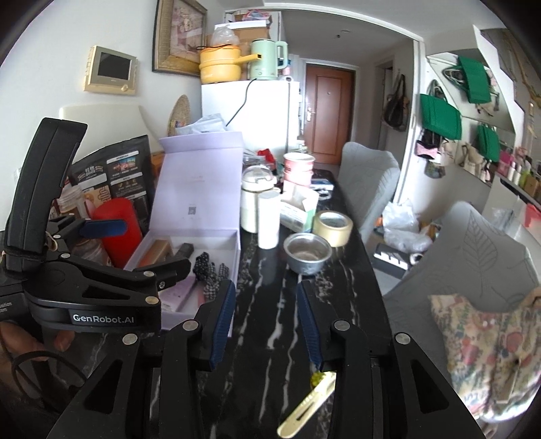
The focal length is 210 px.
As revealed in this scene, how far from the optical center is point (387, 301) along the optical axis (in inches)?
19.54

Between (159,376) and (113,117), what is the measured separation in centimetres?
70.0

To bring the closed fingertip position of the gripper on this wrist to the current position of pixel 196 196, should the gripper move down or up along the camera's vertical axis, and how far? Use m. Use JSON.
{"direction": "up", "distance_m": 0.119}

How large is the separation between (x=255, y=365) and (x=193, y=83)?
1.274 m

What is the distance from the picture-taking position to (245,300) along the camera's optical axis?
367mm

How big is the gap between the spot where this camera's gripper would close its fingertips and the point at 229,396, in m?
0.218

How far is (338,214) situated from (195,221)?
1.202 feet

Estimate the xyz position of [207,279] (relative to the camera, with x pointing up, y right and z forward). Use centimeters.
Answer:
(-9.1, -11.0, 37.2)

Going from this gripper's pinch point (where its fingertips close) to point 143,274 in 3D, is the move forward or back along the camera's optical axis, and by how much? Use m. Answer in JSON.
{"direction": "back", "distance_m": 0.019}

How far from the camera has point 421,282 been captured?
41.0 cm

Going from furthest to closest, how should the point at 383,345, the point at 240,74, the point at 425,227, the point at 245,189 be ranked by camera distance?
the point at 425,227, the point at 240,74, the point at 245,189, the point at 383,345

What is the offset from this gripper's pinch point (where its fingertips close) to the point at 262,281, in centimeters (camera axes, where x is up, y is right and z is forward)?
(-6.6, -0.7, 27.9)

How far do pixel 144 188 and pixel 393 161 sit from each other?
0.747m

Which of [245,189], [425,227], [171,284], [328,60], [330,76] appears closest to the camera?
[171,284]

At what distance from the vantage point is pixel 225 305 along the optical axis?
0.096 m

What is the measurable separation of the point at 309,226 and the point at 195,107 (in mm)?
991

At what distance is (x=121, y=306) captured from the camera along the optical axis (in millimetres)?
79

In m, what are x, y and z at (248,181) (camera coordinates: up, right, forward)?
(0.114, -0.041, 0.471)

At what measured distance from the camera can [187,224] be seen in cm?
45.1

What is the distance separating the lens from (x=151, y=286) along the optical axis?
10.8cm

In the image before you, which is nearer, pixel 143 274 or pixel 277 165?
pixel 143 274

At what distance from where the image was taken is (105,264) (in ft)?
1.057

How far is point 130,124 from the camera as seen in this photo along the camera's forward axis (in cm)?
53.3

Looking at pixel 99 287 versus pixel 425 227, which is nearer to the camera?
pixel 99 287

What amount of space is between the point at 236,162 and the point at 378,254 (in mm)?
1339

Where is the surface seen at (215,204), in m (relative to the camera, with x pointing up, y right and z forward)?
(0.060, -0.114, 0.464)
